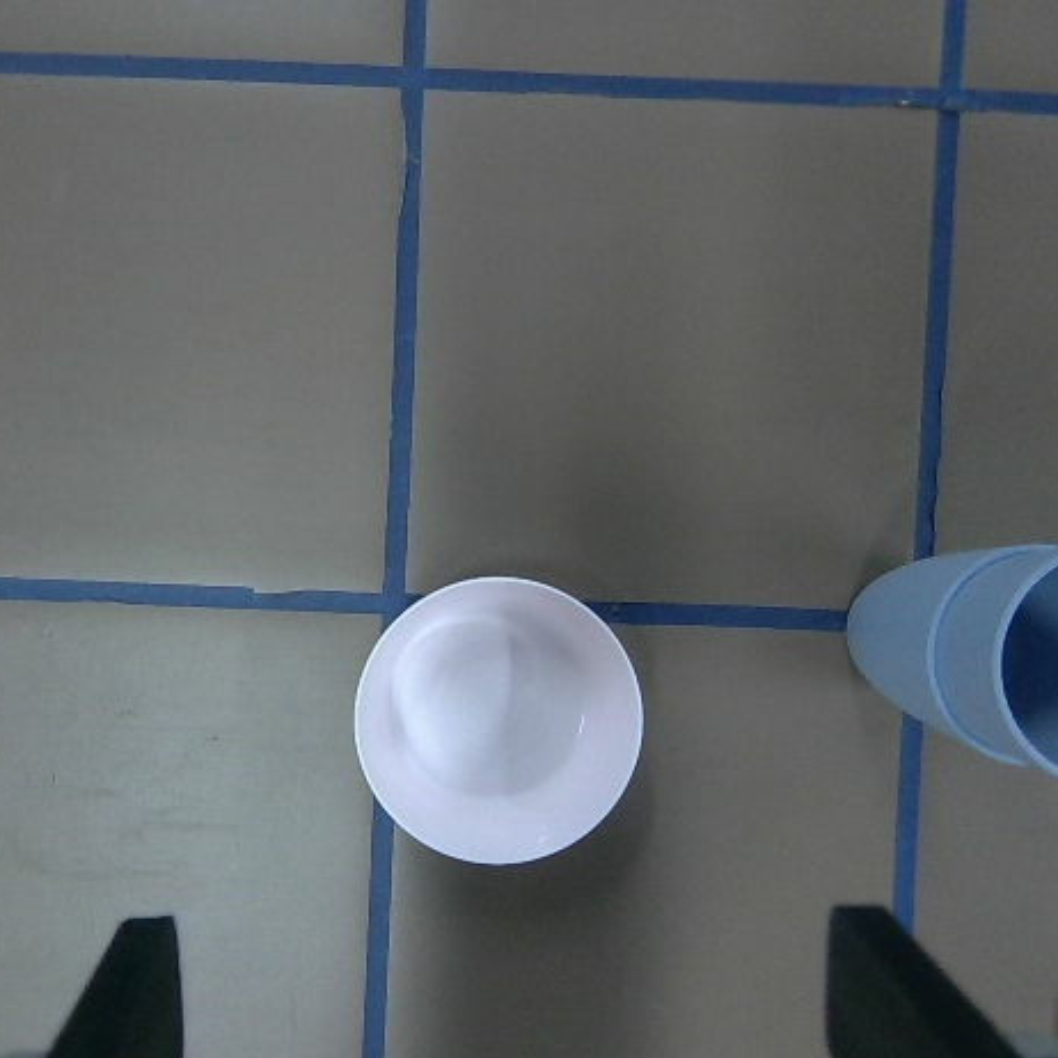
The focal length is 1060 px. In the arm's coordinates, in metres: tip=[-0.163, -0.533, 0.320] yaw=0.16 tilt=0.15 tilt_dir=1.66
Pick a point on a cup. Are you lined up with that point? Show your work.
Cup: at (990, 685)
Spot straight below the gripper: (442, 703)
Offset right in the picture ≈ 0.174 m
Offset up in the picture ≈ 0.017 m
Picture right, in the arm's axes = (cos(yaw), sin(yaw)) = (cos(0.16), sin(0.16)) = (0.987, 0.159)
Picture up, in the arm's axes = (-sin(yaw), cos(yaw)) = (-0.159, 0.987)
Move = offset right · picture right + offset up · picture up = 0.174 · (0.987, 0.159) + 0.017 · (-0.159, 0.987) = (0.169, 0.044) m
Goal = tip + move = (-0.163, -0.533) + (0.169, 0.044) = (0.006, -0.489) m
Distance to move = √(0.169² + 0.044²) = 0.175 m
Lined up (within 0.02 m)? 0.175 ≥ 0.02, so no
